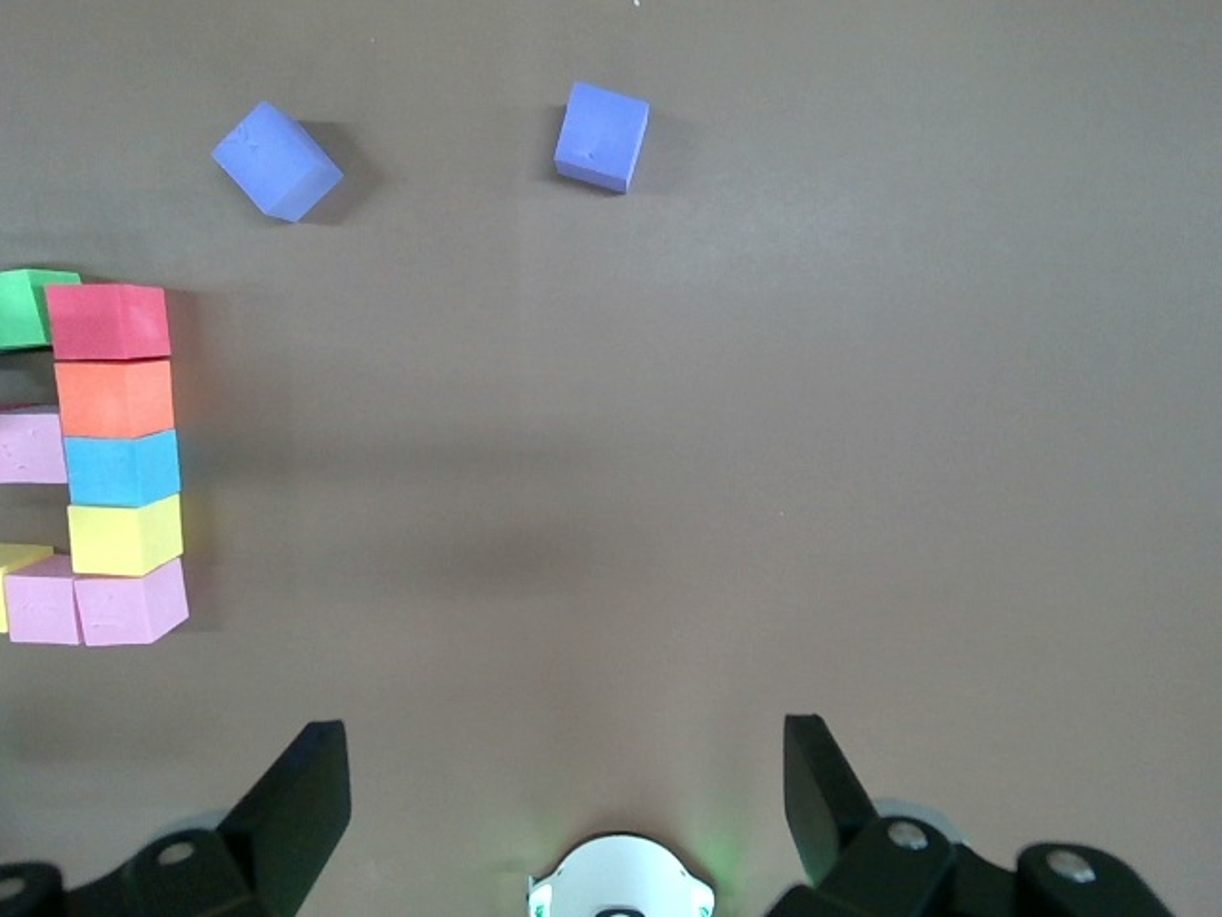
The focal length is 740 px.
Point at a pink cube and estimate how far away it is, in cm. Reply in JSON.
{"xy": [125, 610], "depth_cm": 64.1}
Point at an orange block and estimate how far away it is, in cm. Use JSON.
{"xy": [107, 400], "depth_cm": 60.8}
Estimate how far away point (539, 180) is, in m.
0.627
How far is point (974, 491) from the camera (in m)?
0.675
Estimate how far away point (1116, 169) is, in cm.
61.9
